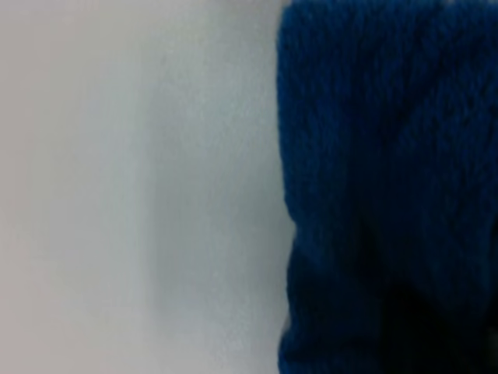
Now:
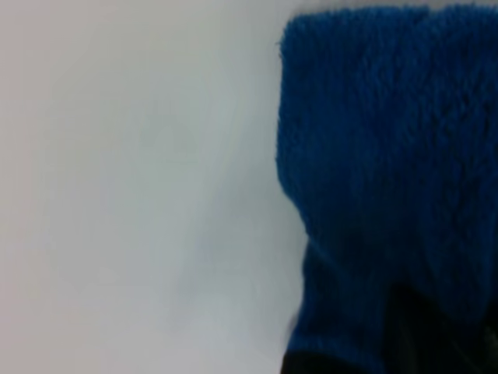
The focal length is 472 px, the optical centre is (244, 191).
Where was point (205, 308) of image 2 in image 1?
out of view
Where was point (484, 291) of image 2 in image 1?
on the gripper
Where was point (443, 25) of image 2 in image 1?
moved
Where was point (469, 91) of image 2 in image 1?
moved
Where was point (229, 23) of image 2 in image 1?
out of view
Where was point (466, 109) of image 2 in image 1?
moved
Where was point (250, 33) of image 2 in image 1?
out of view
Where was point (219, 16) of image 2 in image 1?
out of view
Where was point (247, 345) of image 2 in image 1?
out of view
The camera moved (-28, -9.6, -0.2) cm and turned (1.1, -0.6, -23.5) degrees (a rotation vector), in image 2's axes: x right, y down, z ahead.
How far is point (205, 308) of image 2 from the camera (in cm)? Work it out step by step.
Match in image 1: out of view, so can't triangulate
Depth ≈ 14.9 cm
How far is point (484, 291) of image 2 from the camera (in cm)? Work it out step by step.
Match in image 1: it moves with the camera, so can't triangulate
Depth ≈ 11.8 cm
